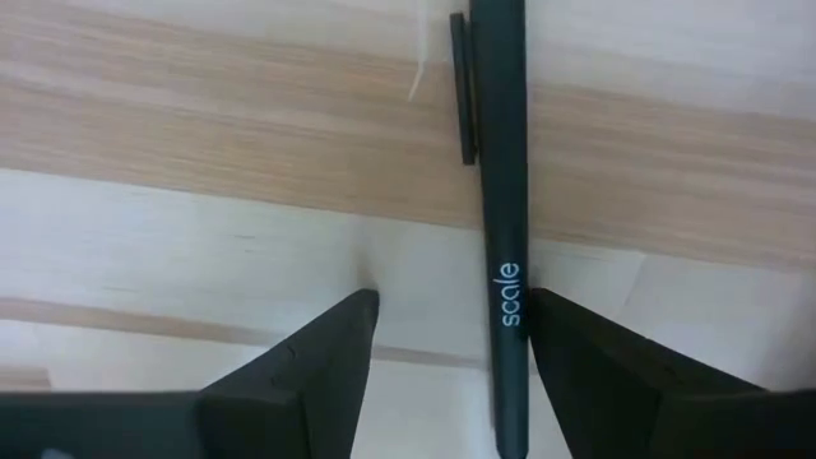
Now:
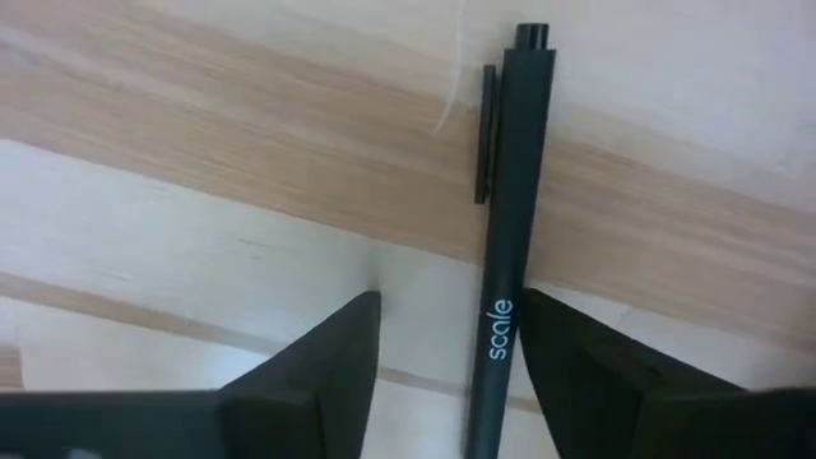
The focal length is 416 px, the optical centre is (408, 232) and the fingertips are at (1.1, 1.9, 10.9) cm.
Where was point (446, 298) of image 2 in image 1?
[450, 270]
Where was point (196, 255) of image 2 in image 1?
[194, 257]
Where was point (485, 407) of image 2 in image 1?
[507, 381]
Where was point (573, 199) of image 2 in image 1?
[571, 147]
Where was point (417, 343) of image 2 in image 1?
[427, 321]
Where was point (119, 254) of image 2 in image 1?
[122, 265]
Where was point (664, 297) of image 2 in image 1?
[688, 240]
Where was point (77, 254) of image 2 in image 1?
[85, 270]
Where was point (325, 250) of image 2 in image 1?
[317, 236]
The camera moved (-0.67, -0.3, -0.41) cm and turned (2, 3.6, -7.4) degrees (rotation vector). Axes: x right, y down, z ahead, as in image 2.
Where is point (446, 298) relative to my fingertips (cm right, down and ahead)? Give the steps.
In image 1: (450, 270)
Lens distortion: small
Without the rotation = (450, 270) rotated by (-2, -3.6, 7.4) degrees = (418, 288)
Shift in x = 418 − 446 = -28 px
Pixels from centre = 418 − 408 = 10 px
Depth = (focal length × move right − pixels from centre × move ahead) ÷ shift = (416 × (-0.67) − 10 × (-0.41)) ÷ (-28) = (-278.72 − (-4.1)) ÷ (-28) = -274.62 ÷ (-28) = 9.8 cm
Right of the camera = (x − centre x) × depth ÷ focal length = (446 − 408) × 9.8 ÷ 416 = 0.9 cm
Down from the camera = (y − centre y) × depth ÷ focal length = (298 − 232) × 9.8 ÷ 416 = 1.6 cm
Offset = (right, down, depth) − fingertips = (0.9, 1.6, 9.8) − (1.1, 1.9, 10.9) = (-0.2, -0.3, -1.1) cm
Between the fingers? yes
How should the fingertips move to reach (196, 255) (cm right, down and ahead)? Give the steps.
In image 1: (194, 257)
Lens distortion: small
Without the rotation = (194, 257) rotated by (-2, -3.6, 7.4) degrees = (157, 242)
Shift in x = 157 − 196 = -39 px
Pixels from centre = 157 − 408 = -251 px
Depth = (focal length × move right − pixels from centre × move ahead) ÷ shift = (416 × (-0.67) − (-251) × (-0.41)) ÷ (-39) = (-278.72 − 102.91) ÷ (-39) = -381.63 ÷ (-39) = 9.8 cm
Right of the camera = (x − centre x) × depth ÷ focal length = (196 − 408) × 9.8 ÷ 416 = -5.0 cm
Down from the camera = (y − centre y) × depth ÷ focal length = (255 − 232) × 9.8 ÷ 416 = 0.5 cm
Offset = (right, down, depth) − fingertips = (-5.0, 0.5, 9.8) − (1.1, 1.9, 10.9) = (-6.1, -1.4, -1.1) cm
Between the fingers? no
